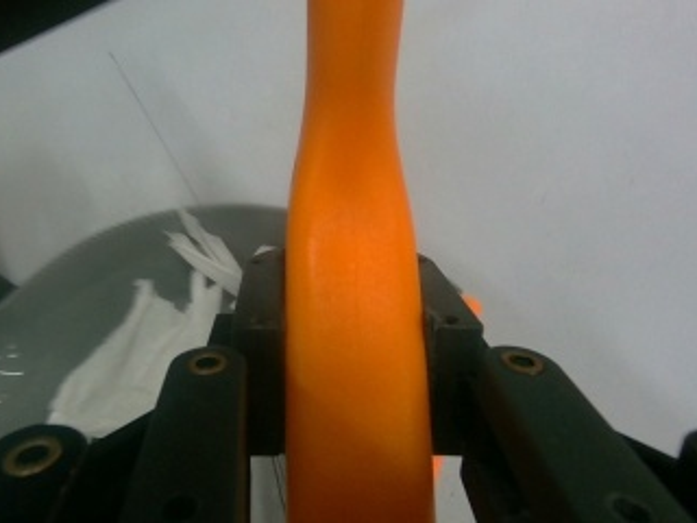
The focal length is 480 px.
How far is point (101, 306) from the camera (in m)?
0.175
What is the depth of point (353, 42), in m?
0.089
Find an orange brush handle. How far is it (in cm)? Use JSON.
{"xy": [360, 445], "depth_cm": 7.1}
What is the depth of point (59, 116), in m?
0.259
